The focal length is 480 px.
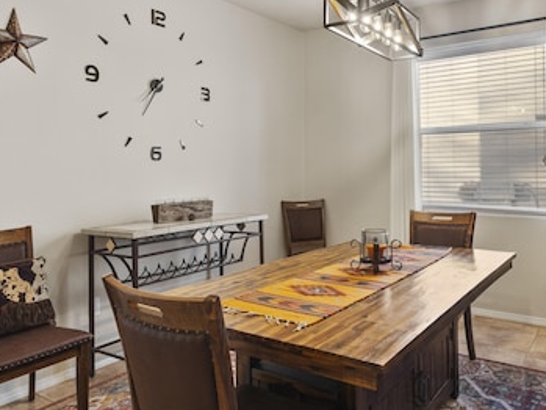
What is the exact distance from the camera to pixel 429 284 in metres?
2.02

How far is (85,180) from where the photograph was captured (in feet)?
10.4

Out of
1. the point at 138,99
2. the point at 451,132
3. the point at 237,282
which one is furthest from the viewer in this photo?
the point at 451,132

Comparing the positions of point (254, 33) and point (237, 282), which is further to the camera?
point (254, 33)

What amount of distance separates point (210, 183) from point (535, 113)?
2.69 meters

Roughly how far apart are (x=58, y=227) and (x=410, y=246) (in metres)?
2.14

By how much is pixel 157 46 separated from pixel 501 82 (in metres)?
2.75

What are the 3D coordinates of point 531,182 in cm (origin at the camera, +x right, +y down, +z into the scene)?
(207, -18, 367)

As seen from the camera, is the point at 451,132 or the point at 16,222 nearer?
the point at 16,222

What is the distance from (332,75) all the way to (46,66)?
8.73ft

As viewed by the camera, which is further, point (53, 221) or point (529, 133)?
point (529, 133)

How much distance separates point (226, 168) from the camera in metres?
4.16

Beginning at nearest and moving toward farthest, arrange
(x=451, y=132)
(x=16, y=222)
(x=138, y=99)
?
(x=16, y=222), (x=138, y=99), (x=451, y=132)

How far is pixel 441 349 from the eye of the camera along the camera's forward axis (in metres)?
2.41

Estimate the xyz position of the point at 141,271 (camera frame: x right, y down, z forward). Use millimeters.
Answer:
(-900, 448, 3487)

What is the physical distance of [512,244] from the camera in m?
3.75

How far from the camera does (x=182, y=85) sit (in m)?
3.73

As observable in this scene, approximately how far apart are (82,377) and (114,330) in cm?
94

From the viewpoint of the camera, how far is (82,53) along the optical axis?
3094mm

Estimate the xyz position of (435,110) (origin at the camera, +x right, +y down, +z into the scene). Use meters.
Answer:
(1.46, -0.85, 4.12)

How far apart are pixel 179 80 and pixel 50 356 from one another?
7.03 ft

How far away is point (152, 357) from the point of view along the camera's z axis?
1.33 meters

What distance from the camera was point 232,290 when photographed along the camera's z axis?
80.3 inches
